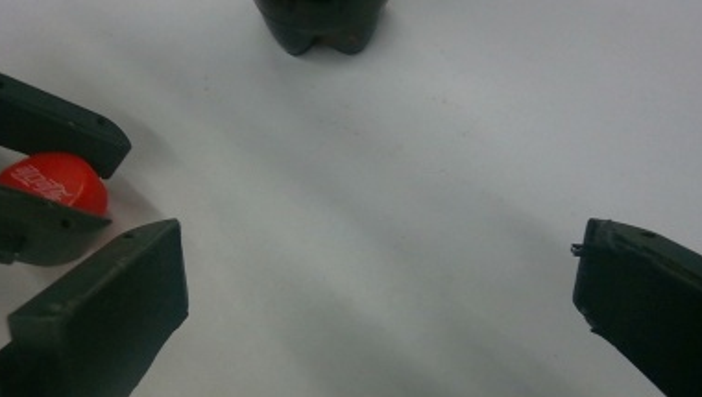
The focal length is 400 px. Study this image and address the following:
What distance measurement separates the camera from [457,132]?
0.16 m

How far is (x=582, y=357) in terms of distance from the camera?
121 mm

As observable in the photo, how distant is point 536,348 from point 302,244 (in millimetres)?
82

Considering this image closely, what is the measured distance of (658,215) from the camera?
0.14 meters

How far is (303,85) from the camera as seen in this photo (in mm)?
174

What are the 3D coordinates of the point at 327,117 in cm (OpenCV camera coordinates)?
(-1.0, -3.3, 16.6)

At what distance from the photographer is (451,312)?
0.420 feet

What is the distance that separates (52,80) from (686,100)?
272 millimetres

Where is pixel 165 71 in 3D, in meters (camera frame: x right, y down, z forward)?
(-0.085, -0.058, 0.182)

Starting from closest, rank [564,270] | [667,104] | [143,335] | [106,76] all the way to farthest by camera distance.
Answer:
1. [143,335]
2. [564,270]
3. [667,104]
4. [106,76]

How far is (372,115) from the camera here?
16.5 centimetres

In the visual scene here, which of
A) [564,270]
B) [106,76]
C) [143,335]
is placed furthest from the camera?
[106,76]

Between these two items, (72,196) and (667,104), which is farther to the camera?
(667,104)

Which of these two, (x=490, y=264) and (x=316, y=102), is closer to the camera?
(x=490, y=264)

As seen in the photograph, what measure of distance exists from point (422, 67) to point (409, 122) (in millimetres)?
31

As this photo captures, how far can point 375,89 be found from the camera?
172 mm

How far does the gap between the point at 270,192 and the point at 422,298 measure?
0.219 feet

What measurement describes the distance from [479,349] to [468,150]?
0.239 ft

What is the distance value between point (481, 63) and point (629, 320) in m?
0.13

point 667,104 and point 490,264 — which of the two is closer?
point 490,264

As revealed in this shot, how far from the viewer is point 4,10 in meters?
0.21

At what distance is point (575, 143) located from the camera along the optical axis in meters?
0.15

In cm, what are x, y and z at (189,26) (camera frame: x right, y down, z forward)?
(-7.9, -8.4, 19.5)
